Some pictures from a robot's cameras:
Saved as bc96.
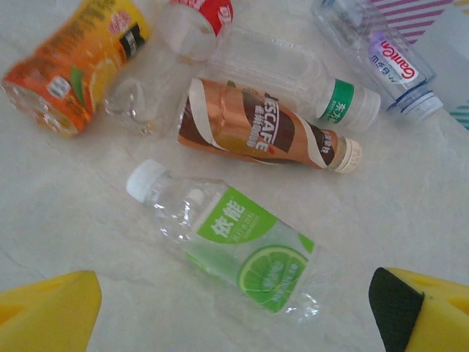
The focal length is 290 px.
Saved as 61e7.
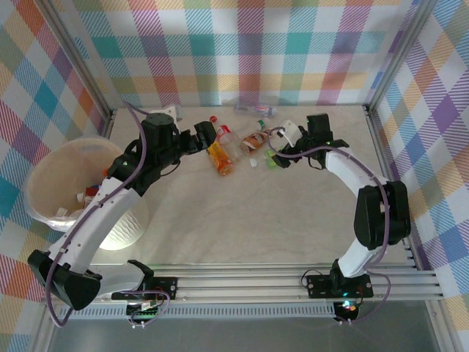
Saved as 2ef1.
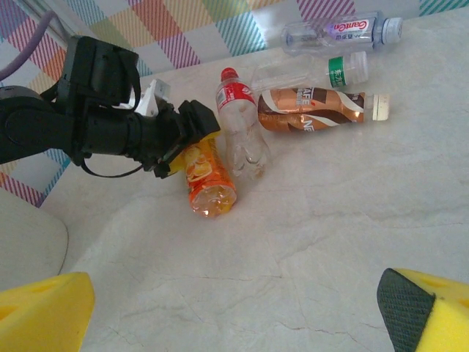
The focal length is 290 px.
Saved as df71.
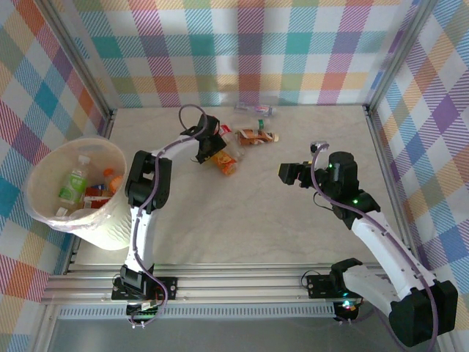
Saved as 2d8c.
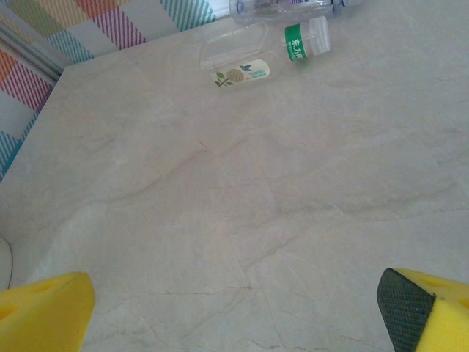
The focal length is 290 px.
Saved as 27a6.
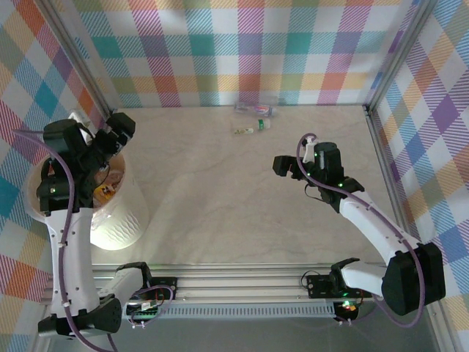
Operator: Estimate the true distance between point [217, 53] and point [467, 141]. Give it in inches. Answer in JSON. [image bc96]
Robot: {"result_in": 11.6}
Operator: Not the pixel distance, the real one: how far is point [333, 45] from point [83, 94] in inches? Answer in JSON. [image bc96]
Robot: {"result_in": 11.3}
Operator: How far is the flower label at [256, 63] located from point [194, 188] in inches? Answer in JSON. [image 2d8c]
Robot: {"result_in": 6.8}
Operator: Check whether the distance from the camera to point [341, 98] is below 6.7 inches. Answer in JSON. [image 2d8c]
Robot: {"result": false}
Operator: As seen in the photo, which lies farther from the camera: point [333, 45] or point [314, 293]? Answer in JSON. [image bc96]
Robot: {"result": "point [333, 45]"}
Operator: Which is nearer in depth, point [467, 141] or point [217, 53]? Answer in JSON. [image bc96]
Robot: {"result": "point [217, 53]"}
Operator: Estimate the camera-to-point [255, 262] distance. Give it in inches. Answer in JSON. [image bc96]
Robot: {"result_in": 7.2}
